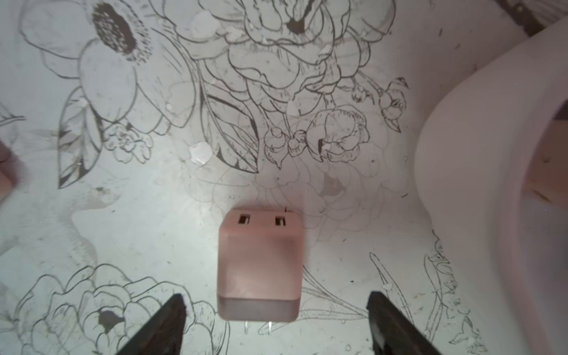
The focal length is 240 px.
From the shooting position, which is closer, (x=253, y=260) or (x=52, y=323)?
(x=253, y=260)

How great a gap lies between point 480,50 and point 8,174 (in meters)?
0.249

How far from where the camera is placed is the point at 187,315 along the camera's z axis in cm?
14.7

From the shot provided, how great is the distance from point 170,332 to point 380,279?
0.117 metres

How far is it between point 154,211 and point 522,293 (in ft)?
0.504

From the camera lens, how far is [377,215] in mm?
138

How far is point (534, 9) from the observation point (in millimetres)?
116

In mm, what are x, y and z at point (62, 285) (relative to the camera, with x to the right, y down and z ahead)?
(-130, 59, 139)

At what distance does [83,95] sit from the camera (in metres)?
0.116

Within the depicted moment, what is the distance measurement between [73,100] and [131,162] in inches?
1.53

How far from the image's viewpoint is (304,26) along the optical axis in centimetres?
11.4

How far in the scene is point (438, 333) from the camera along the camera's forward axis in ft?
0.520

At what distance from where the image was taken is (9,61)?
0.111 metres

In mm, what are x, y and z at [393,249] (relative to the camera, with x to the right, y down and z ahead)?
(64, 39, 143)

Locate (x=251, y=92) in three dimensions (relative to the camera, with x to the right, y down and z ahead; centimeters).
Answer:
(-1.6, -4.0, 11.9)

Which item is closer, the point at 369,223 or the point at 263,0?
the point at 263,0

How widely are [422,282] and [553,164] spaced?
0.084 m

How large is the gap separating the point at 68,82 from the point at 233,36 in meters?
0.084

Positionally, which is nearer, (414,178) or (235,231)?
(235,231)

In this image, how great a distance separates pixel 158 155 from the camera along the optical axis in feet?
0.408

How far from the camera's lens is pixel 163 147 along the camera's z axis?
0.124 m
